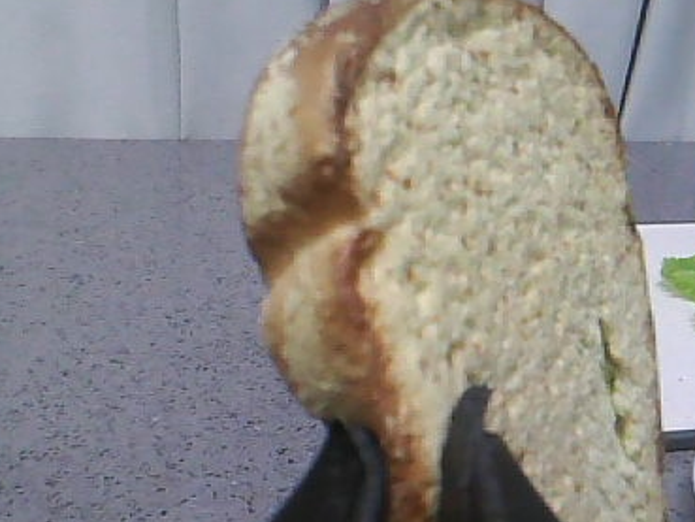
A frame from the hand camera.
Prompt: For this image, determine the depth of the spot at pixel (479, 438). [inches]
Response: Around 4.4 in.

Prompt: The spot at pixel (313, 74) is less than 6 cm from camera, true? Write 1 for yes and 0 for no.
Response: 0

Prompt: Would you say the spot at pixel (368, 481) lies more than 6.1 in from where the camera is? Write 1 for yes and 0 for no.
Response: 0

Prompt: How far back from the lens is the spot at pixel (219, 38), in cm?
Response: It's about 75.0 cm away.

